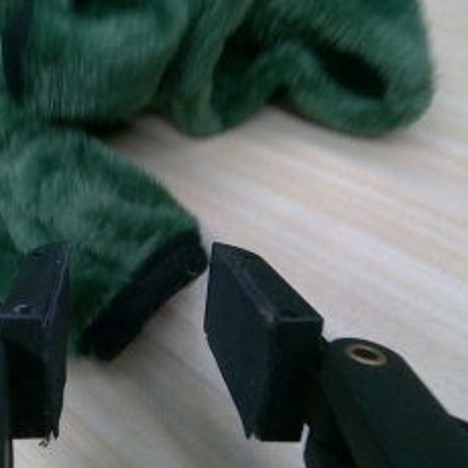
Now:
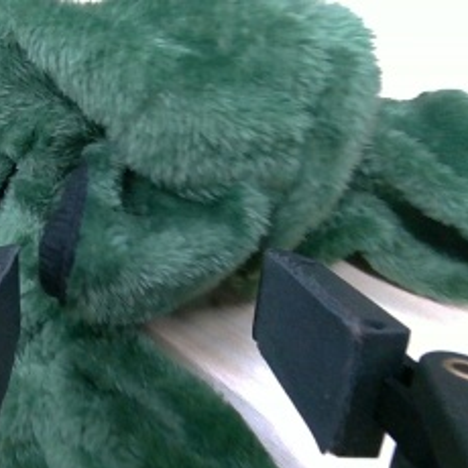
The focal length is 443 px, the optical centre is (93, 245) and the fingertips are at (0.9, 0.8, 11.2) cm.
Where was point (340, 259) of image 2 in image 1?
[270, 96]
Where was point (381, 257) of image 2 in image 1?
[302, 91]
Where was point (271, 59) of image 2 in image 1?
out of view
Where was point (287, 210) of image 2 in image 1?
[205, 14]
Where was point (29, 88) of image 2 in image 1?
out of view
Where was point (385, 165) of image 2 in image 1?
[305, 6]
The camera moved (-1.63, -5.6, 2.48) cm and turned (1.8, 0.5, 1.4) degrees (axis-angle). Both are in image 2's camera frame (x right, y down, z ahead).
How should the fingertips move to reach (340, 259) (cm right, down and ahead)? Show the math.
In image 1: (270, 96)
Lens distortion: small
Corrected for the turn = (270, 96) rotated by (-1.8, -0.5, -1.4) degrees = (260, 108)
Shift in y = 108 - 259 = -151 px
Pixels from centre = 108 - 245 = -137 px
Depth = (focal length × move down - pixels from centre × move ahead) / shift = (443 × (-5.6) - (-137) × 2.48) / (-151) = (-2480.8 - (-339.76)) / (-151) = -2141.04 / (-151) = 14.2 cm
Right of the camera = (x - centre x) × depth / focal length = (340 - 93) × 14.2 / 443 = 7.9 cm
Down from the camera = (y - centre y) × depth / focal length = (259 - 245) × 14.2 / 443 = 0.4 cm
From the fingertips = (right, down, depth) - fingertips = (7.9, 0.4, 14.2) - (0.9, 0.8, 11.2) = (7.0, -0.4, 3.0) cm
Between the fingers? no
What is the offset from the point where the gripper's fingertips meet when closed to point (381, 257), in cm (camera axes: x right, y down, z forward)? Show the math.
In image 1: (302, 91)
Lens distortion: small
Corrected for the turn = (302, 91) rotated by (-1.8, -0.5, -1.4) degrees = (292, 102)
Shift in y = 102 - 257 = -155 px
Pixels from centre = 102 - 245 = -143 px
Depth = (focal length × move down - pixels from centre × move ahead) / shift = (443 × (-5.6) - (-143) × 2.48) / (-155) = (-2480.8 - (-354.64)) / (-155) = -2126.16 / (-155) = 13.7 cm
Right of the camera = (x - centre x) × depth / focal length = (381 - 93) × 13.7 / 443 = 8.9 cm
Down from the camera = (y - centre y) × depth / focal length = (257 - 245) × 13.7 / 443 = 0.4 cm
From the fingertips = (right, down, depth) - fingertips = (8.9, 0.4, 13.7) - (0.9, 0.8, 11.2) = (8.0, -0.4, 2.5) cm
Between the fingers? no
